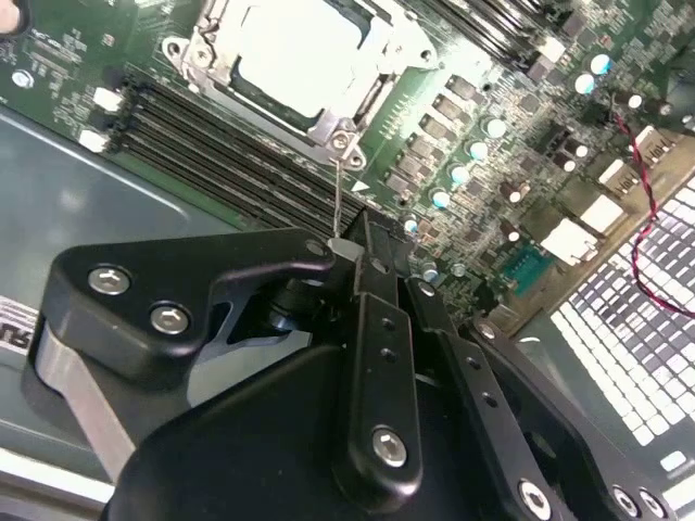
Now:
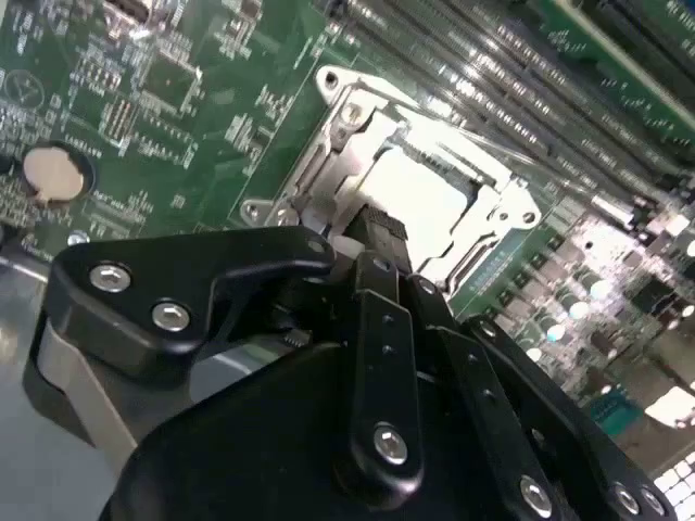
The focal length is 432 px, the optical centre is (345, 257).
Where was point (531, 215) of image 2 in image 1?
[429, 54]
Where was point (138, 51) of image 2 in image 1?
out of view
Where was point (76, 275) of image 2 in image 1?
on the gripper
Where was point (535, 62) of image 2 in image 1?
out of view
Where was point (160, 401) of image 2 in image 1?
on the gripper
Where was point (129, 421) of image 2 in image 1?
on the gripper
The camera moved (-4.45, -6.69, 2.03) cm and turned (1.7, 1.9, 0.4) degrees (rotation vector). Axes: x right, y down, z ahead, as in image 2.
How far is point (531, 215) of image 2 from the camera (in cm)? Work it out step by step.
In image 1: (429, 54)
Lens distortion: small
With the camera's turn undone = (429, 54) rotated by (-1.7, -1.9, -0.4) degrees = (412, 70)
Shift in y = 70 − 215 = -145 px
Pixels from centre = 70 − 257 = -187 px
Depth = (focal length × move down − pixels from centre × move ahead) ÷ shift = (432 × (-6.69) − (-187) × 2.03) ÷ (-145) = (-2890.08 − (-379.61)) ÷ (-145) = -2510.47 ÷ (-145) = 17.3 cm
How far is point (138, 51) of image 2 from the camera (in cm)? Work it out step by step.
In image 1: out of view, so can't triangulate
Estimated depth ≈ 13.9 cm
